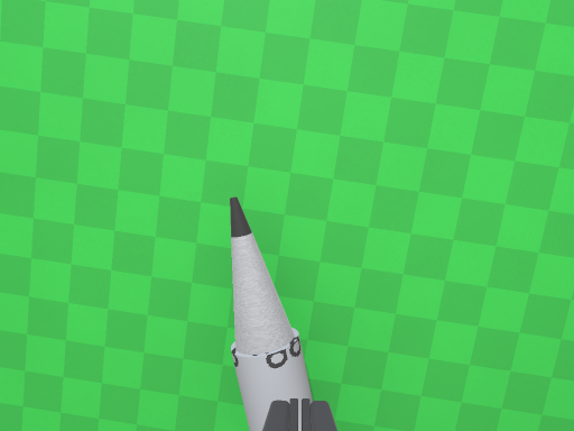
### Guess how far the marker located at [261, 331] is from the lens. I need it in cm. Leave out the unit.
10.9

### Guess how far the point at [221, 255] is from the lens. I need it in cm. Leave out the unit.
12.2

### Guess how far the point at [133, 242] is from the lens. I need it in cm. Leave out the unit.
12.2

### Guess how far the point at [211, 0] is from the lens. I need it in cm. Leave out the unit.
11.2

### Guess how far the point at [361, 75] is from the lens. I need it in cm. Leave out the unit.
11.3

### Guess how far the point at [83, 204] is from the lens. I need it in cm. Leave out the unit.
12.1

